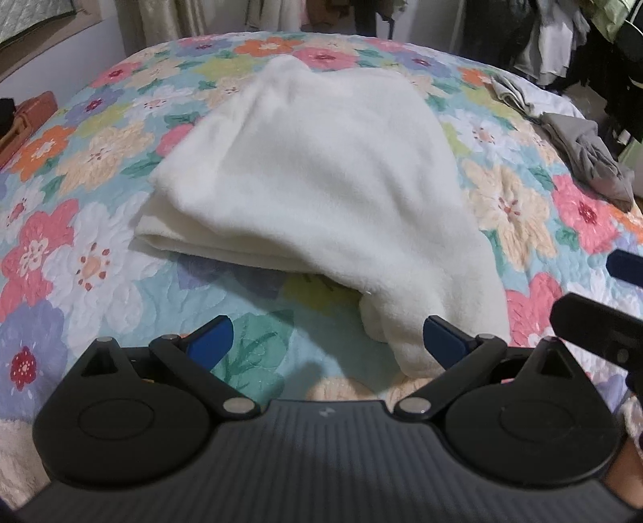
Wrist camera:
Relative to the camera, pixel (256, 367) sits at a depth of 20 centimeters.
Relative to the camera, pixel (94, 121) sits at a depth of 41 centimeters.
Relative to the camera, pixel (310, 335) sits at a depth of 22 centimeters.
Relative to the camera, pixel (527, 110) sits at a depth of 48 centimeters.
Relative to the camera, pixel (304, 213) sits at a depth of 20 centimeters.
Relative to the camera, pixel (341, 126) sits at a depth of 24 centimeters.
